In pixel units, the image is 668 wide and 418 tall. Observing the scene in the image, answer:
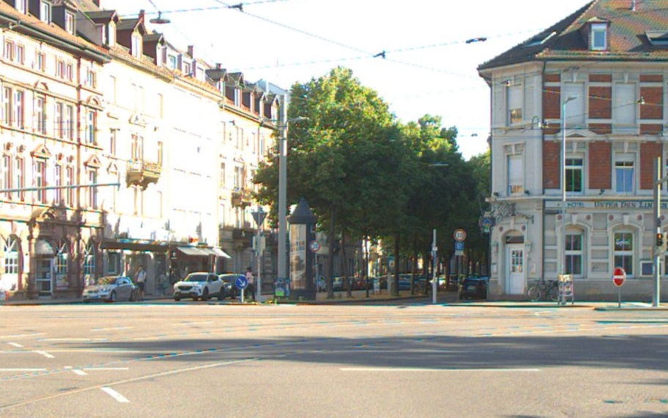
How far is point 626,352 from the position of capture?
20582 mm

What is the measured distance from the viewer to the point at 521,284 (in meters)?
59.3

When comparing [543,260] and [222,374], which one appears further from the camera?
[543,260]

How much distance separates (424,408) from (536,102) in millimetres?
47405

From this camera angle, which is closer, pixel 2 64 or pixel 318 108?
pixel 2 64

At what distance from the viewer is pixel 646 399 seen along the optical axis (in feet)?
45.5

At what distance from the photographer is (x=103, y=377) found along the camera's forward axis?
1487 cm

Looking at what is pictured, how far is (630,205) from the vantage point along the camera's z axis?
58.4 m

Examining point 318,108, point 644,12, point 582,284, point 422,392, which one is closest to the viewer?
point 422,392

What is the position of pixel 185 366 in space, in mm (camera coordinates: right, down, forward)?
(-2086, 2102, 16602)

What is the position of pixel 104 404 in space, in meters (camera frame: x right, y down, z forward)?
(-2.35, 1.90, 12.02)

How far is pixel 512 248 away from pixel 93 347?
137 ft

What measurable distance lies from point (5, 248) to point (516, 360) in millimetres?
50098

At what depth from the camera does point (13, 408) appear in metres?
11.6

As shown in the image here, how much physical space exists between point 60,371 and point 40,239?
177 ft

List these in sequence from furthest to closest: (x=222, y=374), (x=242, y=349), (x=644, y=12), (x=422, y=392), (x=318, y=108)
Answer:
(x=318, y=108), (x=644, y=12), (x=242, y=349), (x=222, y=374), (x=422, y=392)

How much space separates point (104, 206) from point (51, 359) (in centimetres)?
5954

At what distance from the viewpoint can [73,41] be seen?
72.1 metres

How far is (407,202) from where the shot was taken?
76090 mm

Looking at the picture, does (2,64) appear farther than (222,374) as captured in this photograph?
Yes

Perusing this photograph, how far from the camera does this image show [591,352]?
19952mm

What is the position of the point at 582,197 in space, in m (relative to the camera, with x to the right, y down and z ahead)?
(12.03, -0.53, 58.19)

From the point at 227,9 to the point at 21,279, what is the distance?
49279 millimetres
